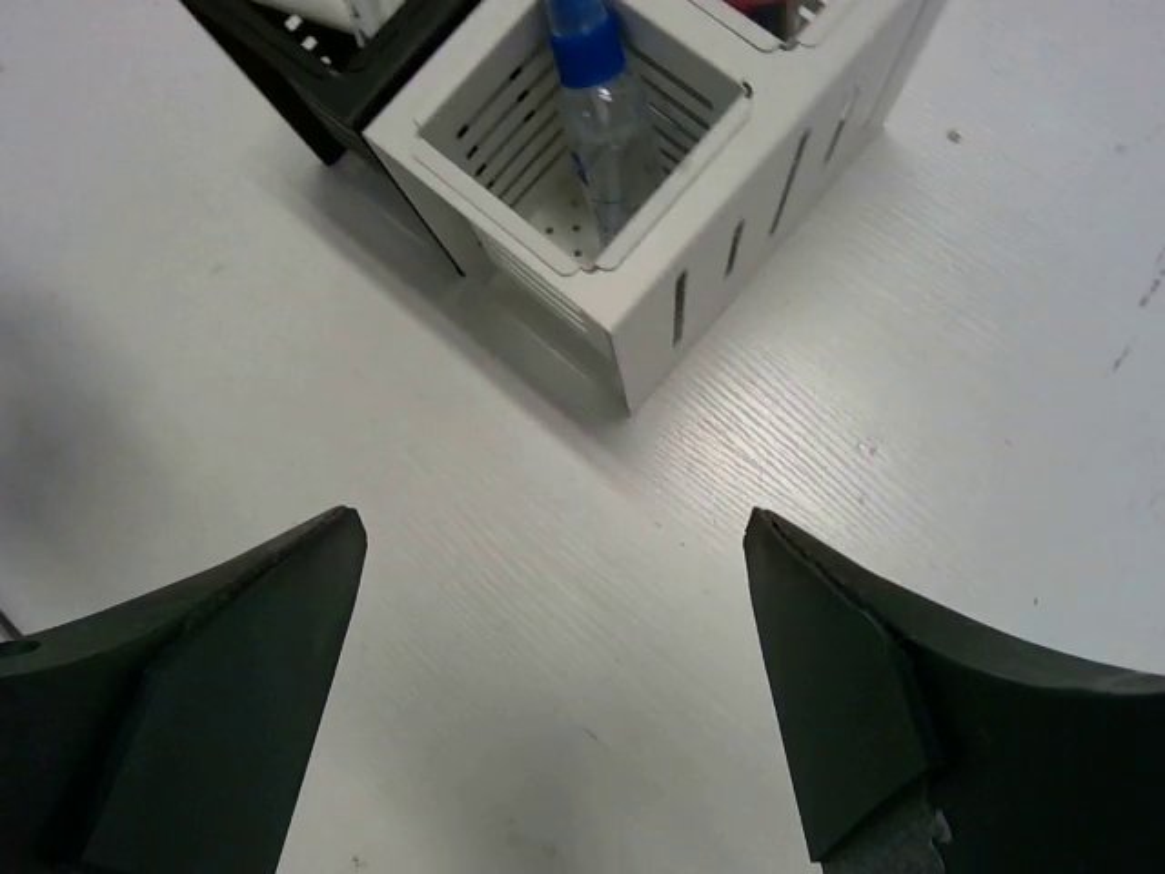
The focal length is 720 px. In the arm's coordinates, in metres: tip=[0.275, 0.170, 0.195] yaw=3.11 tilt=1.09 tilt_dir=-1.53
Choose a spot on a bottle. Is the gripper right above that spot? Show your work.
Bottle: at (605, 108)
Spot straight below the gripper: (618, 563)
Offset right in the picture ≈ 0.003 m
Offset up in the picture ≈ 0.151 m
Picture right, in the arm's axes = (cos(yaw), sin(yaw)) = (cos(3.11), sin(3.11)) = (-1.000, 0.032)
Picture up, in the arm's axes = (-sin(yaw), cos(yaw)) = (-0.032, -1.000)
Move = offset right × picture right + offset up × picture up = 0.003 × (-1.000, 0.032) + 0.151 × (-0.032, -1.000) = (-0.008, -0.151) m
Goal = tip + move = (0.275, 0.170) + (-0.008, -0.151) = (0.267, 0.019) m
Length of the move = √((-0.008)² + (-0.151)²) = 0.151 m
Lined up (within 0.02 m)? 0.151 ≥ 0.02, so no
